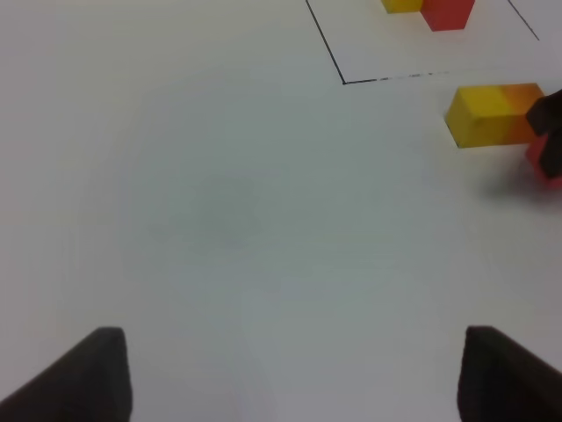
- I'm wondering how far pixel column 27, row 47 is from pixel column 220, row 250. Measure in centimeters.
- ~31.5 cm.
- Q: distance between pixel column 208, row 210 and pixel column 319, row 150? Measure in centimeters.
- ~11.6 cm.
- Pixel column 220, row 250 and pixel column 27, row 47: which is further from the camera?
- Pixel column 27, row 47.
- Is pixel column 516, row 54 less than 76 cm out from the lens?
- Yes.
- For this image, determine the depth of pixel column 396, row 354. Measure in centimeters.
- ~36.9 cm.
